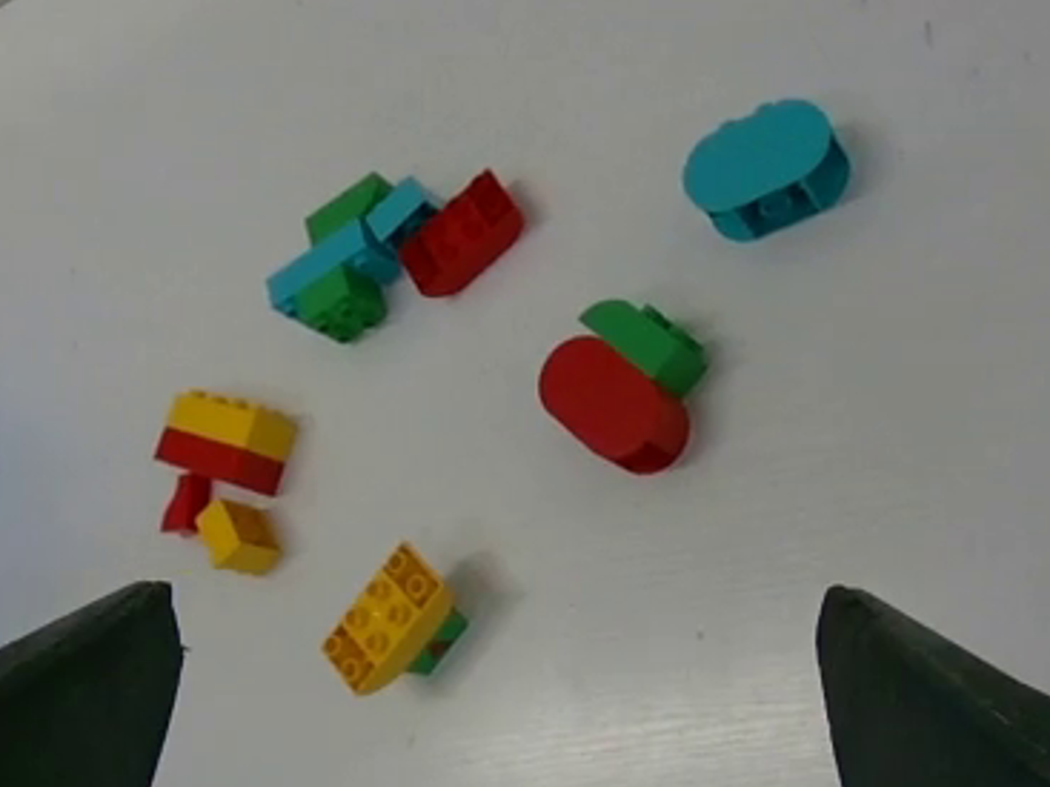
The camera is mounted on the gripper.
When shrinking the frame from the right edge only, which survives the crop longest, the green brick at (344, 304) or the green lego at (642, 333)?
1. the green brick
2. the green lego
1.
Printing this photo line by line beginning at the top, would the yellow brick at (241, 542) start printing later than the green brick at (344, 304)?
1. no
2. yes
2.
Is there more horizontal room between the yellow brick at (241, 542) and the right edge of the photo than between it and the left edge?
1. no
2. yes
2.
